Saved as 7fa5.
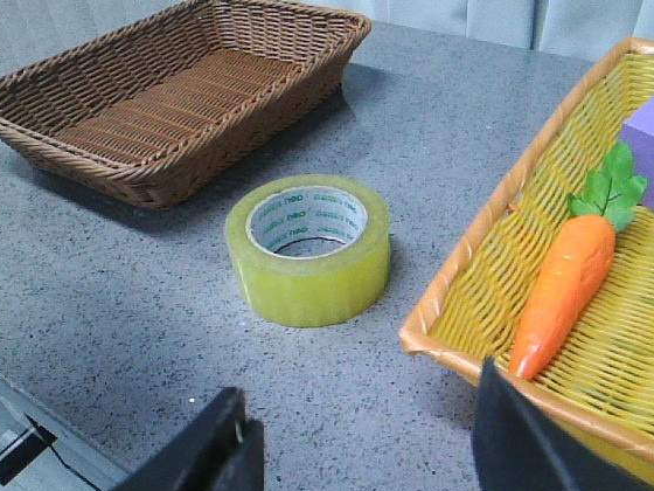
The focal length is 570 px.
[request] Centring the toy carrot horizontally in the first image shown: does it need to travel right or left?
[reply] Left.
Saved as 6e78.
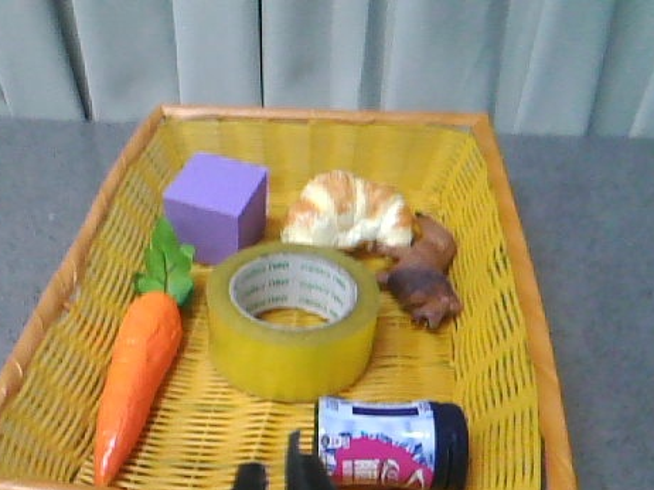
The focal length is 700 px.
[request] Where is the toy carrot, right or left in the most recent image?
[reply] Left.
